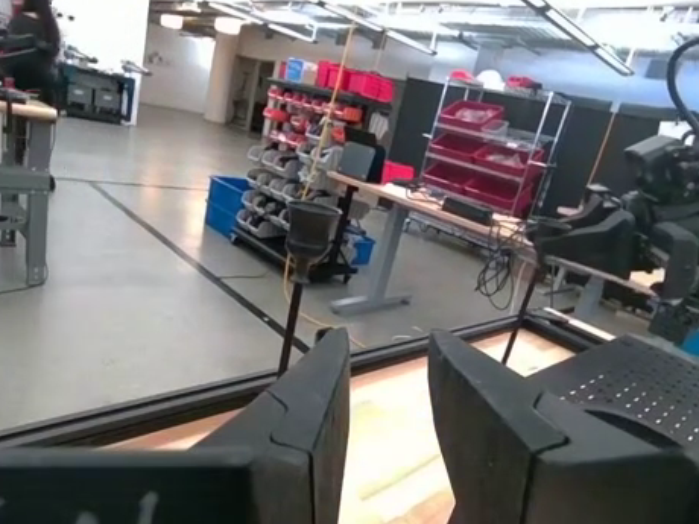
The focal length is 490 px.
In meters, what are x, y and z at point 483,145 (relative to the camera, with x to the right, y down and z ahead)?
(1.450, -1.260, 5.332)

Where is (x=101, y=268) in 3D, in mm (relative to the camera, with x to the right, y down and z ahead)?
(-1381, 35, 2717)

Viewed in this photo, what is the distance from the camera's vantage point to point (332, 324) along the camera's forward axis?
2.80 m

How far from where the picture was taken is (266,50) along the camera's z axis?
5.47 metres

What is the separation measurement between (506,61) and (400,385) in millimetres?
5434

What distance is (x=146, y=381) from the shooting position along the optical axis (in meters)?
1.85

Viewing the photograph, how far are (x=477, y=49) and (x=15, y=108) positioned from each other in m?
4.57

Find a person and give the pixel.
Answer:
(29, 37)

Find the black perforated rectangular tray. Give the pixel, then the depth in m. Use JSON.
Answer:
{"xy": [687, 391], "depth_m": 0.325}

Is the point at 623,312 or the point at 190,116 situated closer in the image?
the point at 623,312

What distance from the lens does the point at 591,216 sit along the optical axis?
0.46m

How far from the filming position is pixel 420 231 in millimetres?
5394

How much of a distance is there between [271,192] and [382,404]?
298.8 centimetres

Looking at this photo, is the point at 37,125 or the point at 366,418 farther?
the point at 37,125

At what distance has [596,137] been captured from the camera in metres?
4.83

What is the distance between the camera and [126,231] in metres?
3.38

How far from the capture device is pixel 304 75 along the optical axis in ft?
10.77

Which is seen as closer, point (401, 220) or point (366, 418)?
point (366, 418)

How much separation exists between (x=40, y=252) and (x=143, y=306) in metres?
0.58
